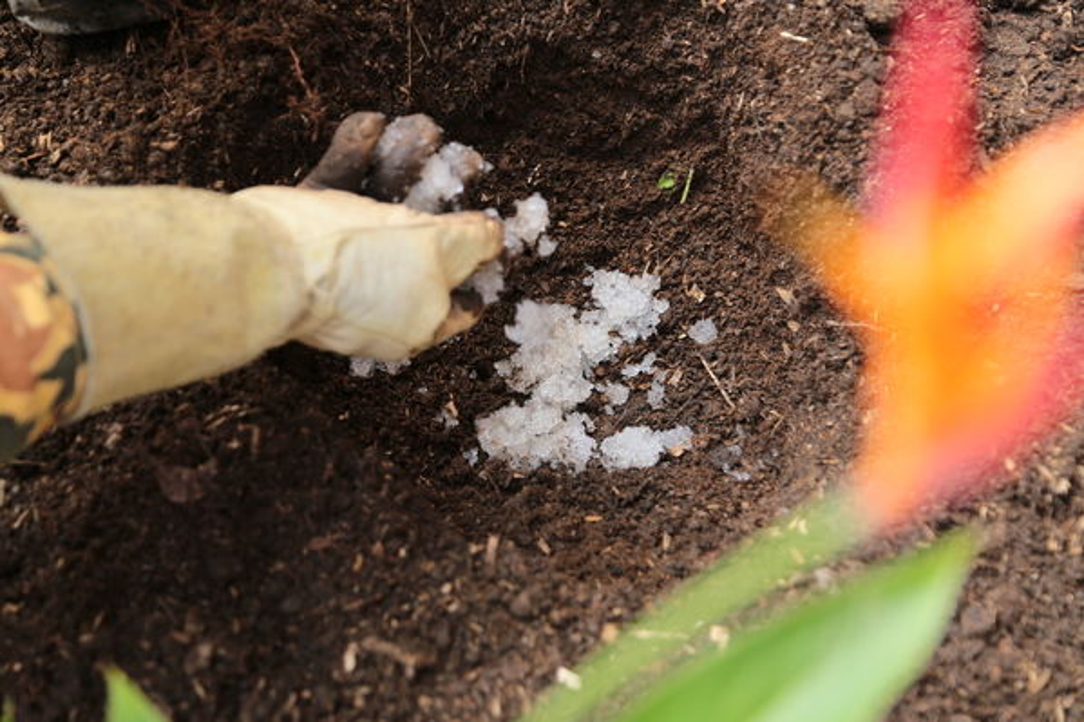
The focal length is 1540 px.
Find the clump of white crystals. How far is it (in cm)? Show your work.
Location: (574, 379)
Edges: (531, 469), (627, 275)
Size in the image = sqrt((627 - 531)^2 + (469 - 275)^2) = 216 px
Real size ≈ 12.5 cm
Distance from the camera = focal length * real size / size in the image = 1540 * 12.5 / 216 = 89.1 cm
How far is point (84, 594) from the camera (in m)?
0.716
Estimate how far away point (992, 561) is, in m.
0.743
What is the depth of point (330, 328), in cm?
71.9
